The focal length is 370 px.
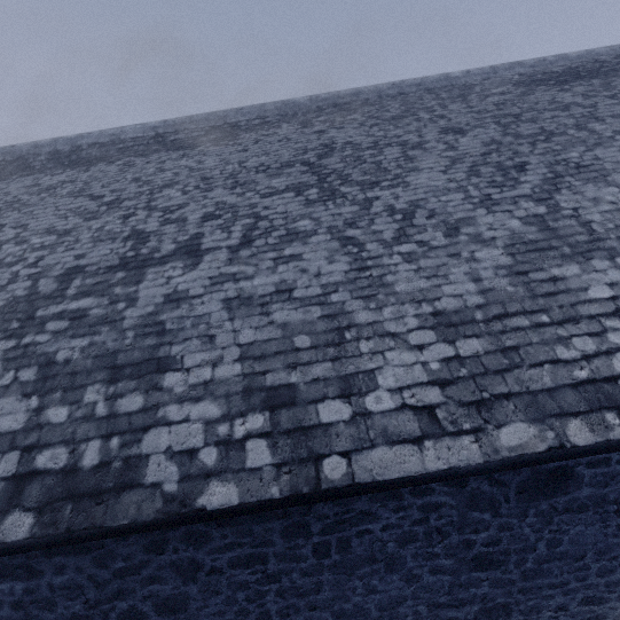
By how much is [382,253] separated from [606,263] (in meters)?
2.98

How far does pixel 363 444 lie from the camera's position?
3.77m

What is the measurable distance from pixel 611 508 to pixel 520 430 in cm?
142

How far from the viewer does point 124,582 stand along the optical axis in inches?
145

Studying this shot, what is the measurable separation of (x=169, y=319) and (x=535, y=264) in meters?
5.13

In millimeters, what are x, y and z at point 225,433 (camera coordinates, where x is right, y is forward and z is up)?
(-934, 3940, -1363)

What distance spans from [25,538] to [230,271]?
388 centimetres

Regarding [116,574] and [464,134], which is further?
[464,134]

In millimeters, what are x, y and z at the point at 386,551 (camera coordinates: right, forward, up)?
(816, 3833, -2587)

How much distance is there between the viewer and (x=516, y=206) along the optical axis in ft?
19.7

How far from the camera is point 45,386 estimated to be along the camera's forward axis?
4470 mm

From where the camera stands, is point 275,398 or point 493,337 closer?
point 275,398

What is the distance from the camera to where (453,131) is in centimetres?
783

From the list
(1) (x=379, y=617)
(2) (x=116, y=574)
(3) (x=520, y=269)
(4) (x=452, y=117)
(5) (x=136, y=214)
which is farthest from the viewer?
(4) (x=452, y=117)

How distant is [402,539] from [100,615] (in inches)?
131

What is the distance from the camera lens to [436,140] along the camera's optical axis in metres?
7.64

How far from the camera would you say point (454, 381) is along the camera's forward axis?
4165mm

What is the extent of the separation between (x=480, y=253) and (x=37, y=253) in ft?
24.2

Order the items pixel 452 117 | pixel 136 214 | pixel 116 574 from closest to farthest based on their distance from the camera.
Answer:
pixel 116 574 < pixel 136 214 < pixel 452 117

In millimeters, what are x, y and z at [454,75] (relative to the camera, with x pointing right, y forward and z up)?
(3578, 9513, 5826)

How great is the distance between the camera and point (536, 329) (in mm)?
4526

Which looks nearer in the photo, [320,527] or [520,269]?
[320,527]

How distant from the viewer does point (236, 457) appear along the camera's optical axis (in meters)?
3.76
